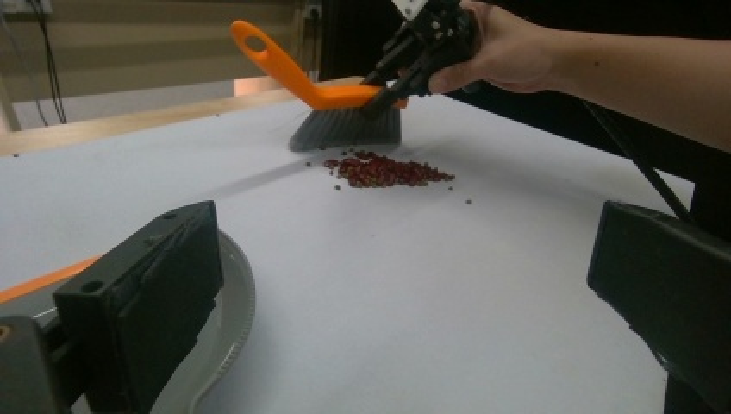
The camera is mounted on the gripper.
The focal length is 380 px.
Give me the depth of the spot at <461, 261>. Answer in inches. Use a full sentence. The estimated depth of the spot at <461, 261> from the camera is 11.7 in.
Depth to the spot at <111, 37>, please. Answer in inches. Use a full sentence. Relative to the camera, the spot at <111, 37> sits at a depth of 51.1 in.
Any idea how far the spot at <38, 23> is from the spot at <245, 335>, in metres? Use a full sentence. The distance of the spot at <38, 23> from the spot at <245, 335> is about 1.505 m.
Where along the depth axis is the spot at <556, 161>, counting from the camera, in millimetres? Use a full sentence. The camera sees the spot at <556, 161> at a depth of 507 mm.
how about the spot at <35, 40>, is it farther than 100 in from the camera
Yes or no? No.
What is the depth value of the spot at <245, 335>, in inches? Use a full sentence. The distance between the lens and the spot at <245, 335> is 7.0 in.
